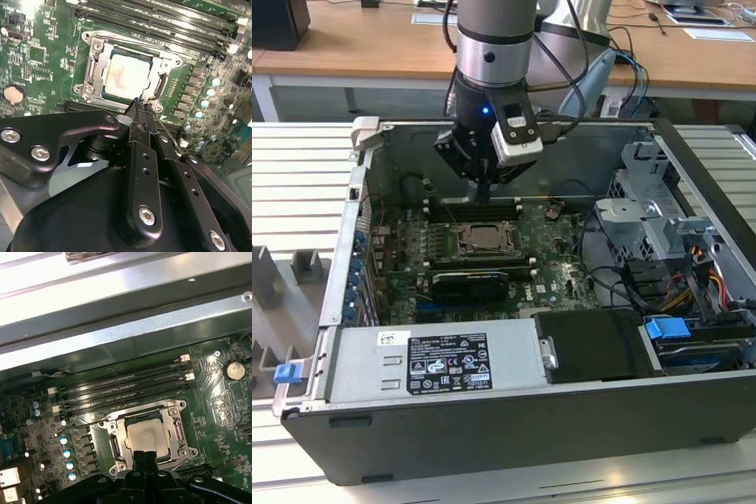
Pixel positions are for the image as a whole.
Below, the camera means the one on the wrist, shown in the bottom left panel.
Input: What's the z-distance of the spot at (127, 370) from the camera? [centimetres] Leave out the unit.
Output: 23.7
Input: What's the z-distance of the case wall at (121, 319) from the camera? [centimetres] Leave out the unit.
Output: 9.0
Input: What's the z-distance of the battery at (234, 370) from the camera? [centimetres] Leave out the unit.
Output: 22.6
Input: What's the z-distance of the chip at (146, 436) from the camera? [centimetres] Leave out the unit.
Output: 22.7
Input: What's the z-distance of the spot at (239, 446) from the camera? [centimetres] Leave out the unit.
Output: 22.9
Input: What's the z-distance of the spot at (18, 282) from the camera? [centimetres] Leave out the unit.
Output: 27.1
